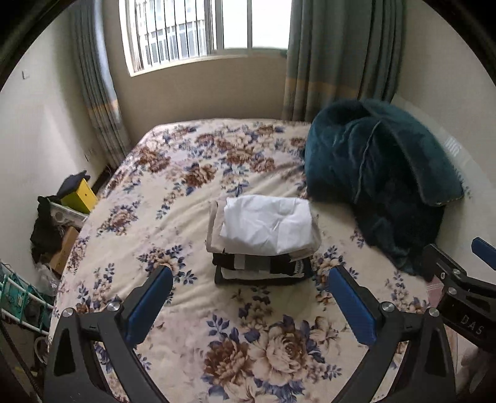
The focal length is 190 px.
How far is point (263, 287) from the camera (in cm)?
53.8
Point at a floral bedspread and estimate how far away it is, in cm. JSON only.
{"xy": [233, 343], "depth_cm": 42.2}
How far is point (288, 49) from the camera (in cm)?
104.3
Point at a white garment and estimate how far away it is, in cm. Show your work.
Location: (262, 225)
Edge pixels: (223, 222), (312, 229)
Size in the image = √((312 - 223)² + (229 - 222)²) = 89 px
Real size ≈ 22.8 cm
Depth = focal length · real size / size in the image = 190 · 22.8 / 89 = 48.7 cm
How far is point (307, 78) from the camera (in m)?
1.178
